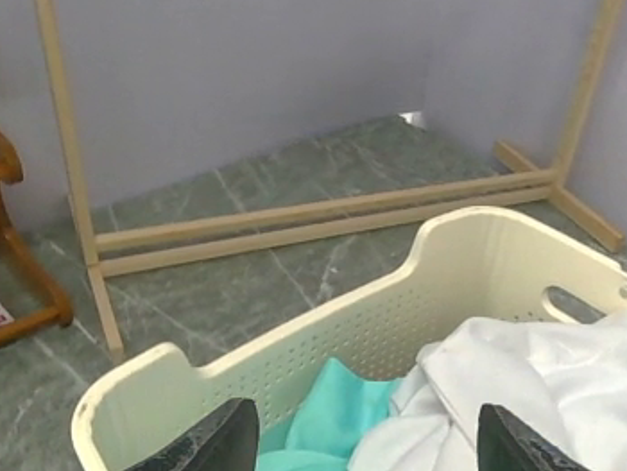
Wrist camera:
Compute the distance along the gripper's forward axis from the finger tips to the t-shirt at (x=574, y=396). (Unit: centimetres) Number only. 16.0
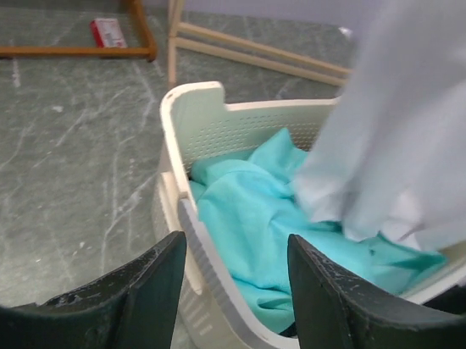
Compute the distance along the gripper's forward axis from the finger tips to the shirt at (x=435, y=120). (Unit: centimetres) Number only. 13.3
